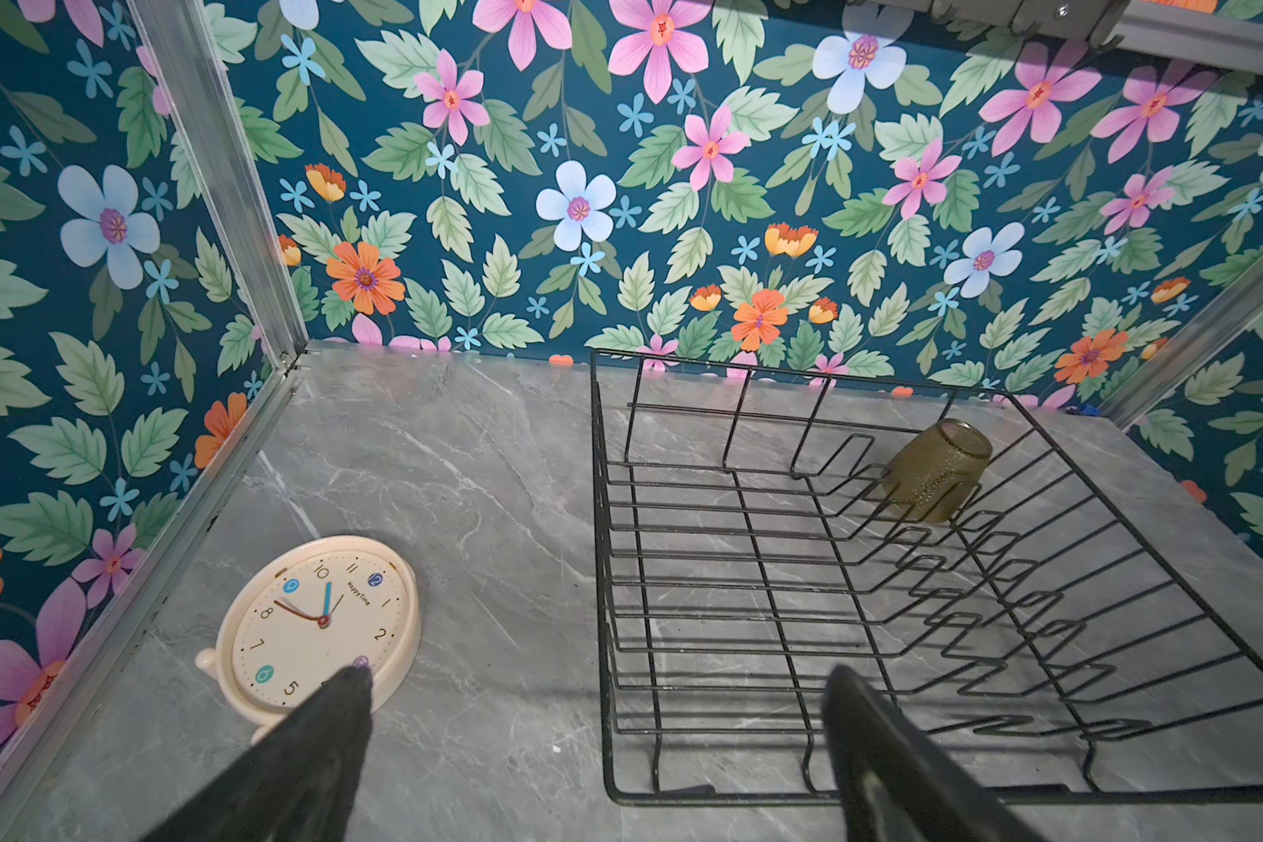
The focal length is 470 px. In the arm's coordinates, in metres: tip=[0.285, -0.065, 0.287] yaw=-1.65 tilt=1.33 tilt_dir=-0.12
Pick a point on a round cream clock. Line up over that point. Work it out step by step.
Round cream clock: pixel (327, 608)
Going straight down, the gripper lands: below the image
Gap right in the image ≈ -0.160 m
Gap up in the image ≈ 0.143 m
Image right, in the arm's axes = (cos(yaw), sin(yaw)) = (cos(-1.65), sin(-1.65)) = (-0.079, -0.997)
Image up, in the arm's axes = (-sin(yaw), cos(yaw)) = (0.997, -0.079)
Move = gap right · image right + gap up · image up = -0.160 · (-0.079, -0.997) + 0.143 · (0.997, -0.079) = (0.155, 0.148) m
Goal = tip + move = (0.285, -0.065) + (0.155, 0.148) = (0.440, 0.083) m
Distance to move = √(0.155² + 0.148²) = 0.214 m
Lined up before moving (within 0.02 m)? 0.214 ≥ 0.02, so no
